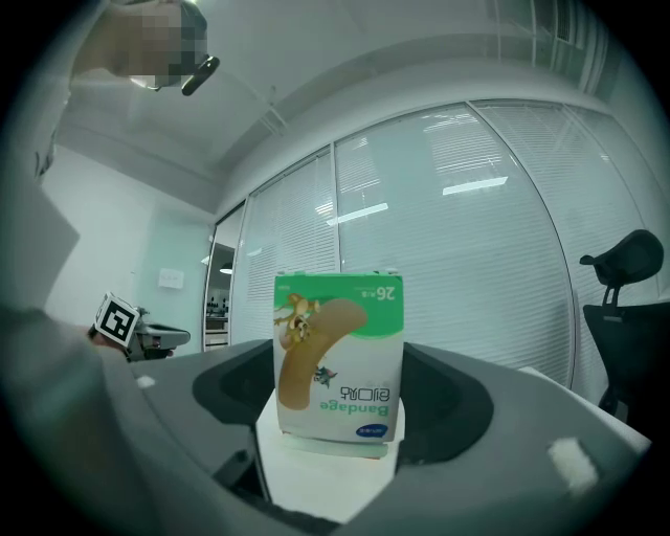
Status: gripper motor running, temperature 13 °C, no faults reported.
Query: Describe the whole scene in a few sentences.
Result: A green and white bandage box is held upside down between the dark jaws of a gripper in the foreground. Behind it is an office-like room with glass partitions covered by white blinds, and a black chair stands on the right. On the left, a person with a blurred face leans in at the top, and a black and white square marker is visible lower down.
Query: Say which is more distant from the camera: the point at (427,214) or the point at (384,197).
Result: the point at (384,197)
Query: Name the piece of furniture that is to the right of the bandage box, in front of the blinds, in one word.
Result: Chair
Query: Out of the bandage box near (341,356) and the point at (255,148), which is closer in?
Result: the bandage box near (341,356)
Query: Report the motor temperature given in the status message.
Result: The motor temperature is 13 °C.
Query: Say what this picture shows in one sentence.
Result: A wide-angle view from a gripper shows an upside-down bandage box between its jaws in a room with glass partitions and blinds.
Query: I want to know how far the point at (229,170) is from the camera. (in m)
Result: 2.003 meters
